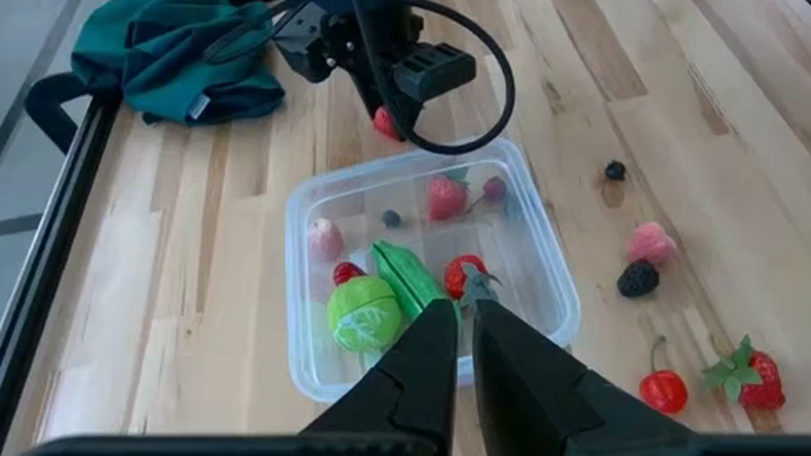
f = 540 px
With respect to the red toy strawberry seen at <743, 373>, does a rightward slide of the gripper in the camera image move it toward it or away from it? Answer: toward it
Which image half, right or left, should the arm drop a lid in so it is on the other side from the red toy strawberry seen at <743, 373>? Answer: left
